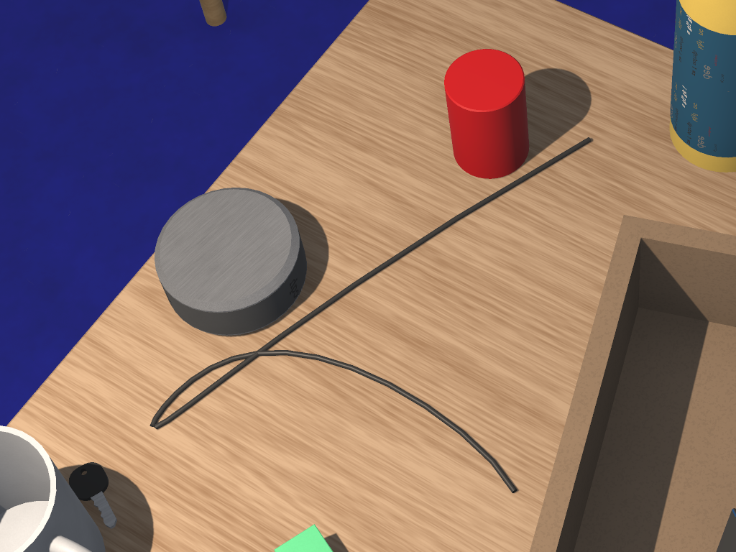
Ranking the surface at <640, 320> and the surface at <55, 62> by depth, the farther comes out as the surface at <55, 62>.
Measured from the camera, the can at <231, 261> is 36 inches away.
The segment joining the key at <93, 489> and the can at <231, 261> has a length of 6 inches.
